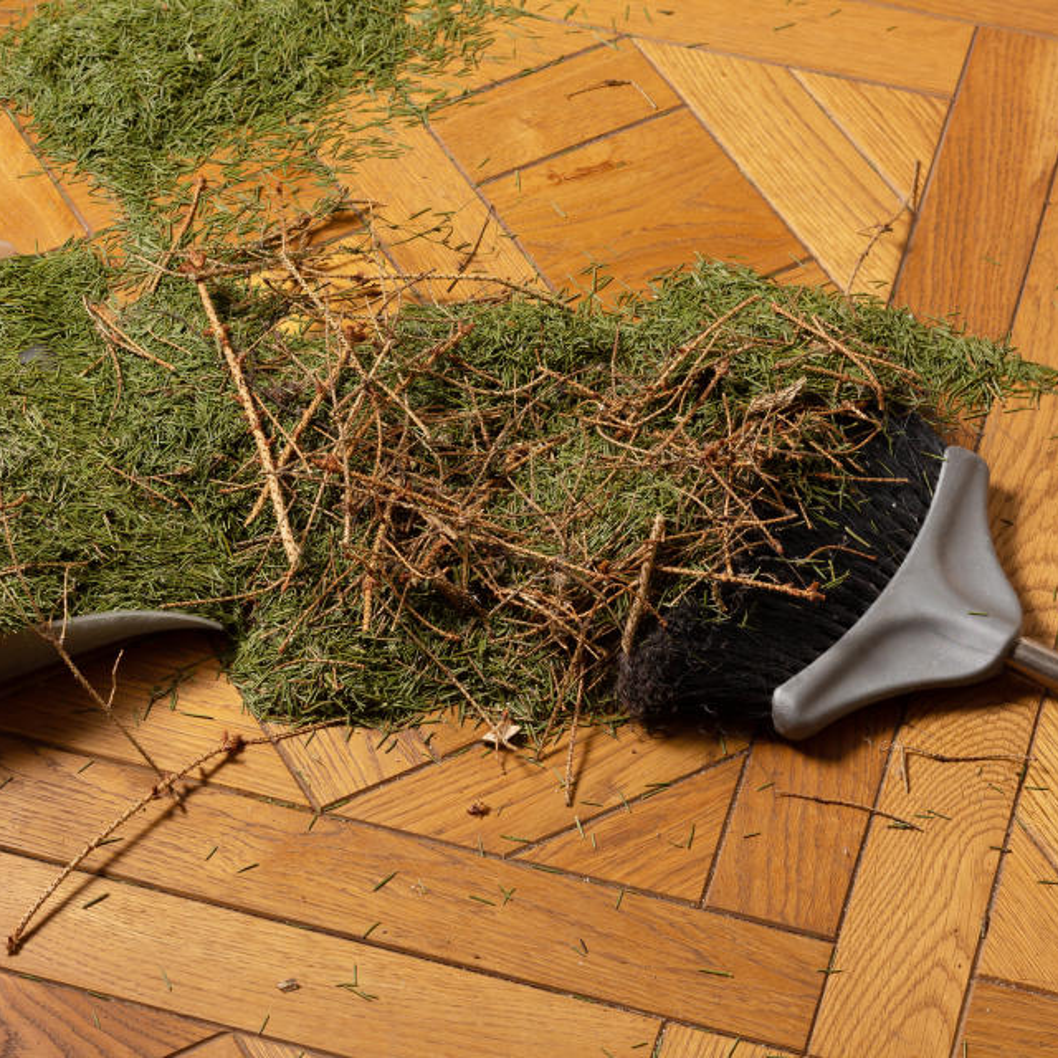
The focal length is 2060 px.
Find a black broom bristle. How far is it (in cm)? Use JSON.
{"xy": [786, 627], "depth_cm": 106.8}
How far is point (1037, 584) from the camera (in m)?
1.137
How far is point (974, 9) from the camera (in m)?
1.351
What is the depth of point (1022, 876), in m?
1.064
